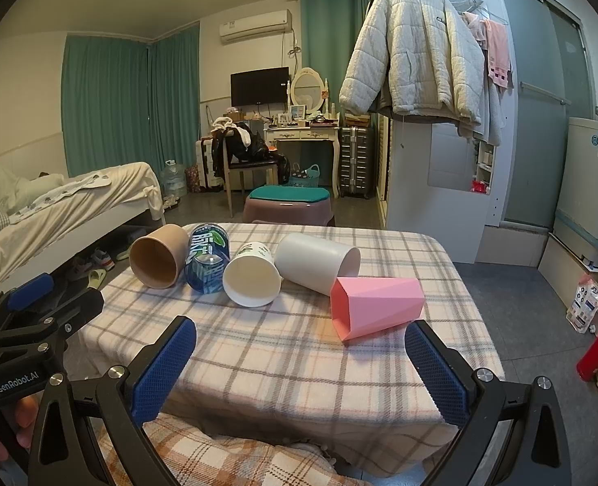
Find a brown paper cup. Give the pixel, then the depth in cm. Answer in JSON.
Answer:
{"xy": [157, 256], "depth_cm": 39.8}

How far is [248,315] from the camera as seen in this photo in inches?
11.69

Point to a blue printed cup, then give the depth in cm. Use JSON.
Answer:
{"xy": [207, 258], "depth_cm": 31.3}

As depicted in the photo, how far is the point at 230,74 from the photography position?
8.260ft

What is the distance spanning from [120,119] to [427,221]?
12.077 feet

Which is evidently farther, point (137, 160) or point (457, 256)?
point (137, 160)

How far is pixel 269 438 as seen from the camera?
20.7 centimetres

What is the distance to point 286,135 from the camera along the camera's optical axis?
91.42 inches

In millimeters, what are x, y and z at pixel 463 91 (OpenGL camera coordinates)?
(646, 602, -700)

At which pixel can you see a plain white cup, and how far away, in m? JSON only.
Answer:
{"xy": [316, 261], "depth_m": 0.301}

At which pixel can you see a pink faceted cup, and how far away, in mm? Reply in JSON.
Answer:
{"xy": [377, 307], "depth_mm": 235}

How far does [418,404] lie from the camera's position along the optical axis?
0.563ft

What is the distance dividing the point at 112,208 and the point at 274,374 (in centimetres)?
161.5

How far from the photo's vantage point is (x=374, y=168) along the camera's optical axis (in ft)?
7.606

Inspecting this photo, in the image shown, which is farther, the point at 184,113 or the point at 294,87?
the point at 184,113

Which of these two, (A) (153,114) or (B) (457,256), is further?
(A) (153,114)

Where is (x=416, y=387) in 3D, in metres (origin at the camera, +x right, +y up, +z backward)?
(0.110, -0.135, -0.189)

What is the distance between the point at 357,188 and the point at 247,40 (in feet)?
7.445

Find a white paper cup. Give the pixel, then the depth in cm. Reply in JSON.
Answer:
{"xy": [252, 275], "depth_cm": 29.9}

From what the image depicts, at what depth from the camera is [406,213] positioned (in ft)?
4.107

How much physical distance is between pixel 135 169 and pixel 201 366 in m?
1.727

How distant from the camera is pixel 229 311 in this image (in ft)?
1.000

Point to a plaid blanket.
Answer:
(229,462)
